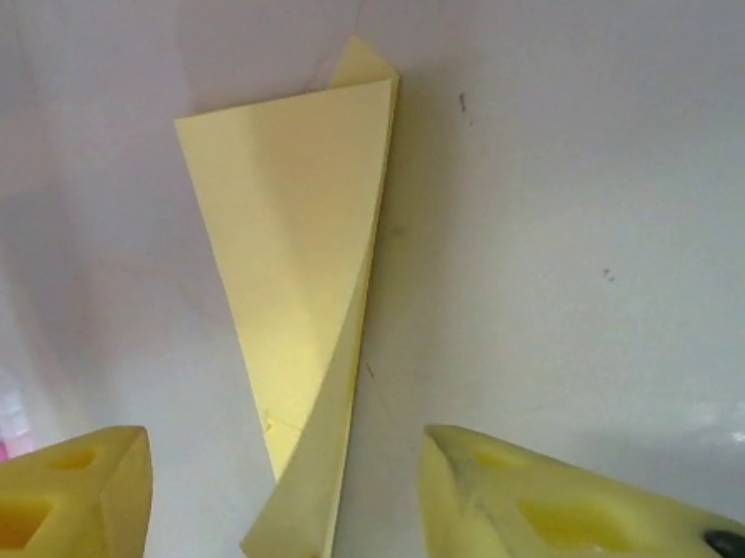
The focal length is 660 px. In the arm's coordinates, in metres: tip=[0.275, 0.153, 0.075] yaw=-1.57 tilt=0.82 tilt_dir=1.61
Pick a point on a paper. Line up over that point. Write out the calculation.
Paper: at (288, 172)
Spot straight below the gripper: (520, 287)
Error right in the picture ≈ -0.066 m
Error up in the picture ≈ 0.004 m
Picture right, in the arm's axes = (cos(yaw), sin(yaw)) = (cos(-1.57), sin(-1.57)) = (0.001, -1.000)
Picture up, in the arm's axes = (-sin(yaw), cos(yaw)) = (1.000, 0.001)
Move = error right · picture right + error up · picture up = -0.066 · (0.001, -1.000) + 0.004 · (1.000, 0.001) = (0.004, 0.066) m
Goal = tip + move = (0.275, 0.153) + (0.004, 0.066) = (0.279, 0.219) m
Length of the move = √(0.004² + 0.066²) = 0.066 m
Lined up to begin with (within 0.02 m)? 0.066 ≥ 0.02, so no
